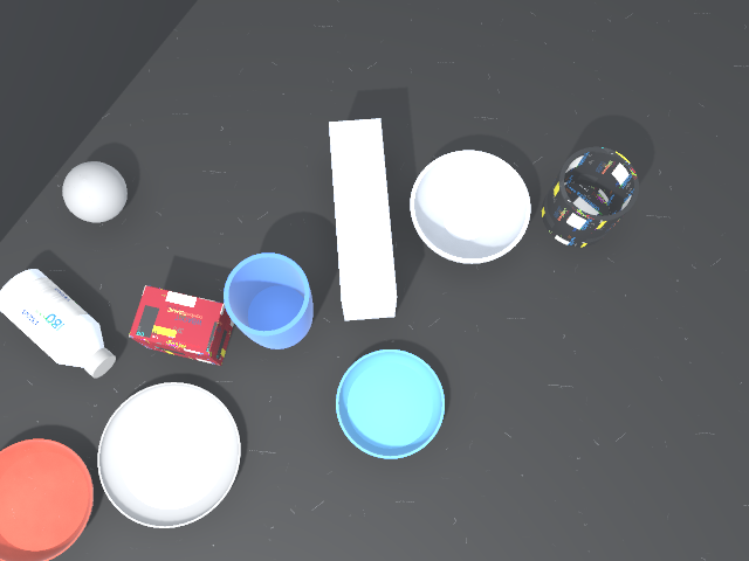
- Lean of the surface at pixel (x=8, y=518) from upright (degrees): 90
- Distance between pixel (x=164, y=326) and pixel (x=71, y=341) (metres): 0.10
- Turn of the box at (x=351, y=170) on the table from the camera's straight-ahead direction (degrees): 5
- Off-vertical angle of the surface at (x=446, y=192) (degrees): 53
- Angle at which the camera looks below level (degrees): 75
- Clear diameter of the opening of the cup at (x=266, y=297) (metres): 0.07
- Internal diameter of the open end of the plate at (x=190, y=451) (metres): 0.14
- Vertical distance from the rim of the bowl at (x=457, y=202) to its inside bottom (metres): 0.04
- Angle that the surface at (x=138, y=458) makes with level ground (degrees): 0
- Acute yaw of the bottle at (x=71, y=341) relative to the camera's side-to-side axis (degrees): 40
